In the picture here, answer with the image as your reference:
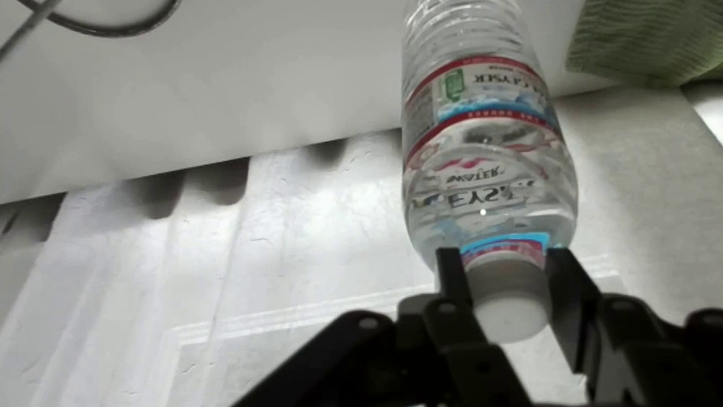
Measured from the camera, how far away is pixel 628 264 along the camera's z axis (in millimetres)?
298

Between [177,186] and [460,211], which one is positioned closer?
[460,211]

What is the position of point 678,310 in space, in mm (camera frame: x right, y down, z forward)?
(164, 55, 265)

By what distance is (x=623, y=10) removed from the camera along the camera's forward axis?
0.355m

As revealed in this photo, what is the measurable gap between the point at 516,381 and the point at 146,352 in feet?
1.131

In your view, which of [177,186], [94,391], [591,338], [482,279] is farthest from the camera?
[177,186]

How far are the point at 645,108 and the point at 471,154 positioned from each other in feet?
0.866

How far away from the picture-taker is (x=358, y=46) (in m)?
0.382

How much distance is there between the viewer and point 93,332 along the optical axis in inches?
15.96

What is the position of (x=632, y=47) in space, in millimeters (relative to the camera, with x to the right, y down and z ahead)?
(192, -111, 372)

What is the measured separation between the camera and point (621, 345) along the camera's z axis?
0.102 metres

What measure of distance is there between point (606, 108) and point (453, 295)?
317 mm

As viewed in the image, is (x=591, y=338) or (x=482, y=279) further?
(x=482, y=279)

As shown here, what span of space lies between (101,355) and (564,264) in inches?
13.78

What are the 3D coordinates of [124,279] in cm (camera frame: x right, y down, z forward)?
(-18.2, 5.9, 43.2)

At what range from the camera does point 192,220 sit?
1.487 feet

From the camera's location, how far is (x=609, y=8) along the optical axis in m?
0.355

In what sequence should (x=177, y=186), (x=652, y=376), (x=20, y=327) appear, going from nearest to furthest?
1. (x=652, y=376)
2. (x=20, y=327)
3. (x=177, y=186)

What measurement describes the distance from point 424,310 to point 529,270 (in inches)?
1.99

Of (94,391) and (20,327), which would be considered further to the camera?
(20,327)

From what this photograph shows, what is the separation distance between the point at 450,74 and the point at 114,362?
312 millimetres

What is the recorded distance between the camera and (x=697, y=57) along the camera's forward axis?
36.0cm

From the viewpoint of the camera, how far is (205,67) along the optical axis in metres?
0.399
